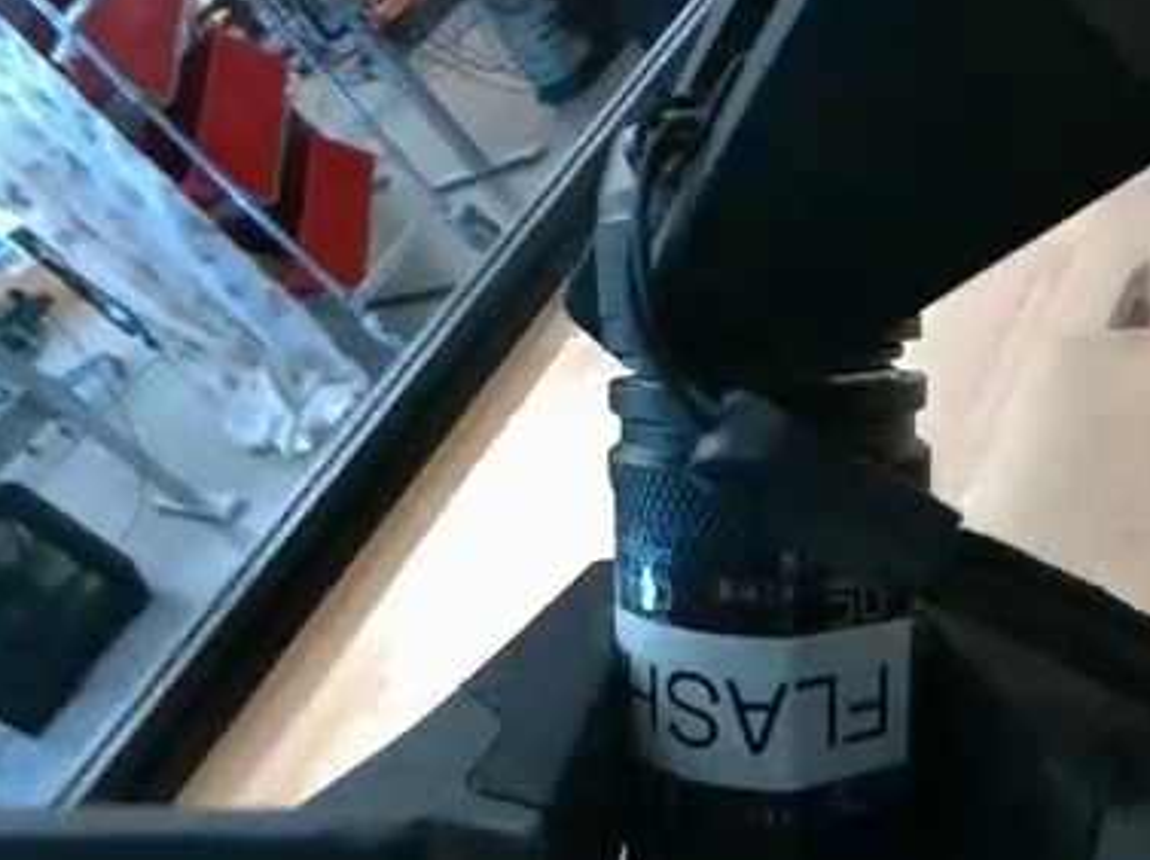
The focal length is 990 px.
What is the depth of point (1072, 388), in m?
0.182
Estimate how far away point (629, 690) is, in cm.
8.2
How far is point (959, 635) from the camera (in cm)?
8.6
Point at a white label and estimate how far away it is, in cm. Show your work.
Pixel: (770, 715)
Endpoints: (633, 699), (907, 708)
Size in the image = sqrt((907 - 633)^2 + (708 - 699)^2) = 274 px
True size: about 2.2 cm
Distance from the camera = focal length * true size / size in the image = 990 * 2.2 / 274 = 7.9 cm
